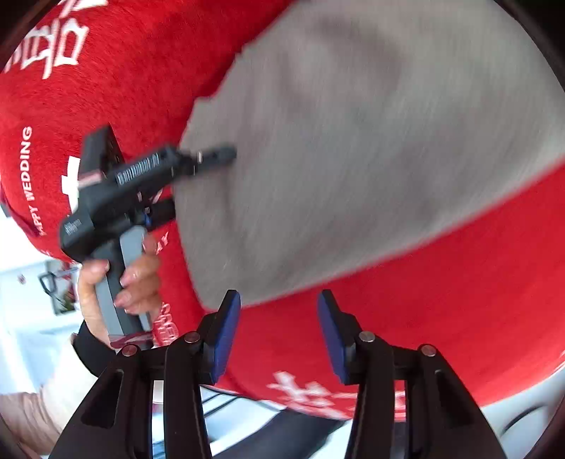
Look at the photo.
Between the point at (351,118) and the point at (460,175), the one that lies farther from the camera is the point at (351,118).
Depth-wise, of the point at (150,95) and the point at (339,153), the nearer is the point at (339,153).
Comparing the point at (413,344) with the point at (288,336), the nearer to the camera is the point at (413,344).
From where the picture was taken, the point at (393,211) is about 12.0 cm away.
